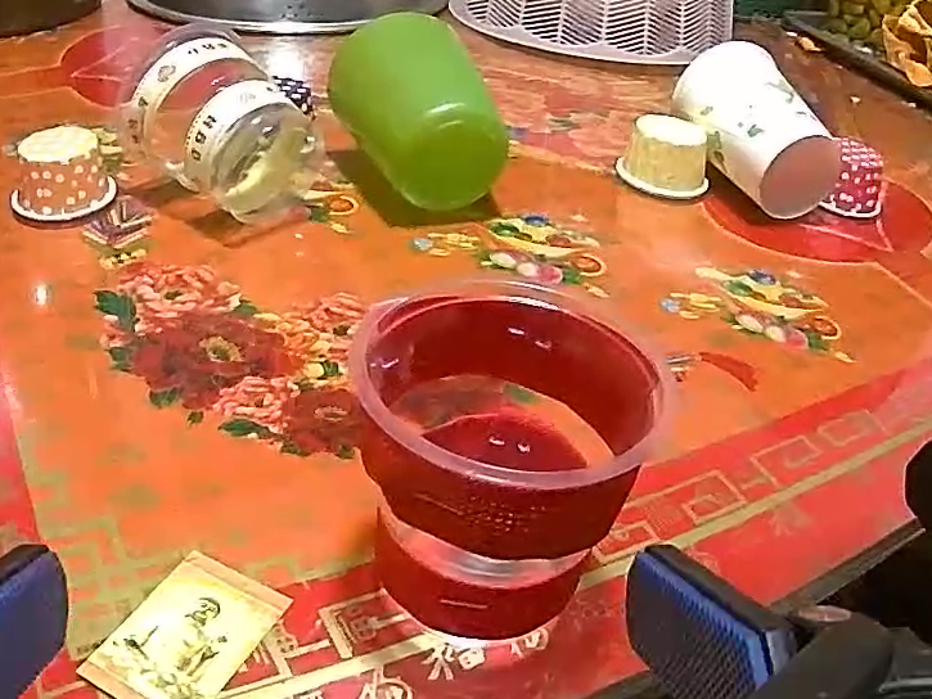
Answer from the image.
**A slot cut to match the width of the green cup at (419, 109) is used for the card at (185, 643). Is the slot too wide or too narrow for it?**
too wide

**If the card at (185, 643) rolls and bumps the green cup at (419, 109), does the green cup at (419, 109) get pushed left or right as the camera sees it?**
right

**Starting your eye at the green cup at (419, 109) in the image and moving it to the white paper cup at (757, 129), does your gaze move left or right?**
right

**If the camera can't move and both are equally far away, which of the card at (185, 643) or the green cup at (419, 109) would need a more wide-angle setting to fill the picture?**
the green cup

**To tow the card at (185, 643) toward the nearer side edge of the picture, do you pull it right?**
no

**If you crop this photo from the top edge downward, is the card at (185, 643) the last of the two to be cut away, compared with the white paper cup at (757, 129)?**
yes

